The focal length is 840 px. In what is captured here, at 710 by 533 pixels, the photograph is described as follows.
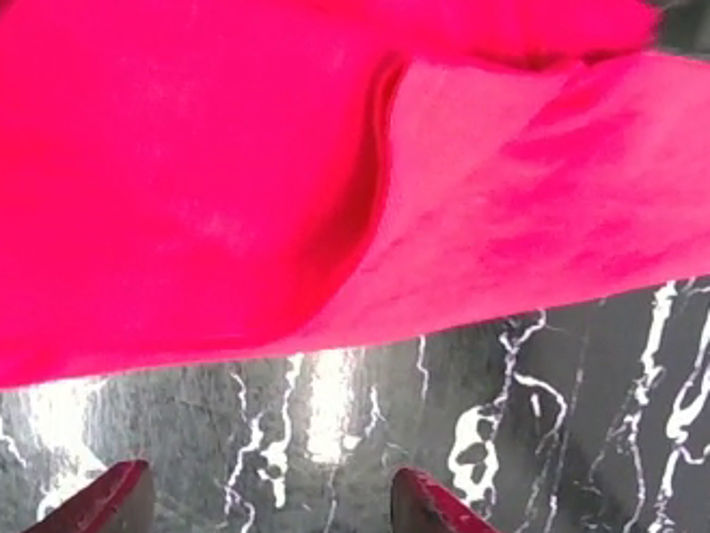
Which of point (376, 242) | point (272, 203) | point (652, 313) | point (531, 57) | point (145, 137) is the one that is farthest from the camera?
point (652, 313)

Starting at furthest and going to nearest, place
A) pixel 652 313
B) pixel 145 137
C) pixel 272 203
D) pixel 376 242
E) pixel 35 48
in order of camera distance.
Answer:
pixel 652 313 → pixel 376 242 → pixel 272 203 → pixel 145 137 → pixel 35 48

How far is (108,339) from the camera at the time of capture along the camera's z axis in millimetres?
231

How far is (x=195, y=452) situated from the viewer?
0.278 metres

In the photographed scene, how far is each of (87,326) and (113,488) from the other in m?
0.110

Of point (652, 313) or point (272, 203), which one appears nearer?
point (272, 203)

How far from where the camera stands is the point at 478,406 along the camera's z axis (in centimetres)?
34.1

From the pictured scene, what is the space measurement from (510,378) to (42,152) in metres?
0.210

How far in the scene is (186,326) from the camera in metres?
0.239

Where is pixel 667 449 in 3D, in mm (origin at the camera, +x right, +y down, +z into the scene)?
(152, 90, 415)

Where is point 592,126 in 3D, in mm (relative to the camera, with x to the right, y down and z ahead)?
(85, -50, 321)

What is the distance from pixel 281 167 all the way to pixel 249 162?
10 millimetres

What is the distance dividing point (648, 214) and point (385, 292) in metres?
0.128

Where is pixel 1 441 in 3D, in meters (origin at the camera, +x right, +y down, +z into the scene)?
(-0.107, 0.053, 0.242)

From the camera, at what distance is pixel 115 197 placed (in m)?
0.225

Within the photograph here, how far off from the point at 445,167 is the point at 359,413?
9.6cm

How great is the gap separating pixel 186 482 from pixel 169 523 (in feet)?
0.053

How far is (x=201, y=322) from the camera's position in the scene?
0.790 feet

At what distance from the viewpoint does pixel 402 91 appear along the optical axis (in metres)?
0.259

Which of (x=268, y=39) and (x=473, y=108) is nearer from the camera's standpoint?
(x=268, y=39)

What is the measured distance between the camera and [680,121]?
34.7 centimetres

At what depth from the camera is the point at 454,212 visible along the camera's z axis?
0.969ft

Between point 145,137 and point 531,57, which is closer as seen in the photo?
point 145,137
